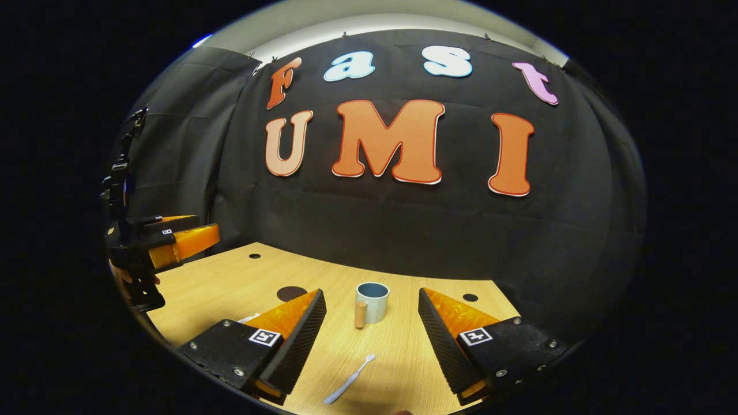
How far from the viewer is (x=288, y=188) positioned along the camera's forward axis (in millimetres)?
693

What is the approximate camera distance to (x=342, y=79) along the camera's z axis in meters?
0.538

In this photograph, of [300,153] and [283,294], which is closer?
[283,294]

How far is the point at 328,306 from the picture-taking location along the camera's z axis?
416mm

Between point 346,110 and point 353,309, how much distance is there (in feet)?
2.301

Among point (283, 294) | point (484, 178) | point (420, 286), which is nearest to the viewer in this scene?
point (283, 294)

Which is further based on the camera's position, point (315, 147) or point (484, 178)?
point (315, 147)

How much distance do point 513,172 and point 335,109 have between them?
65.0 centimetres

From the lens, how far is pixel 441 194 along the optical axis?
0.539 meters

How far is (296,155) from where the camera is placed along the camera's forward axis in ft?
2.114

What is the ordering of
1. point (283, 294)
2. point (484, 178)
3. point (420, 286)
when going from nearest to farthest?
1. point (283, 294)
2. point (484, 178)
3. point (420, 286)

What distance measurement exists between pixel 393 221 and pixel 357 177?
203mm

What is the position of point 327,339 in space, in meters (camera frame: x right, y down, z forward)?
(-0.087, 0.295, 0.287)

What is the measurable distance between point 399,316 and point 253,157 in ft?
2.976

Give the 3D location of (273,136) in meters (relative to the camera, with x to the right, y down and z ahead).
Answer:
(-0.423, -0.379, 0.666)

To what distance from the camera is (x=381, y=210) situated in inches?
23.90

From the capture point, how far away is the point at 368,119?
53.8cm

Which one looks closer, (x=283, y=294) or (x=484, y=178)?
(x=283, y=294)

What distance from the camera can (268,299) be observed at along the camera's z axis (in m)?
0.389

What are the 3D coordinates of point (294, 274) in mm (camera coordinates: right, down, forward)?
(-263, 242, 575)

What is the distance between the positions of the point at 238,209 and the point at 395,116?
0.780 m

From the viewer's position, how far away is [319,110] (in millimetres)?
579

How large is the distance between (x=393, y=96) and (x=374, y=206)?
0.438m
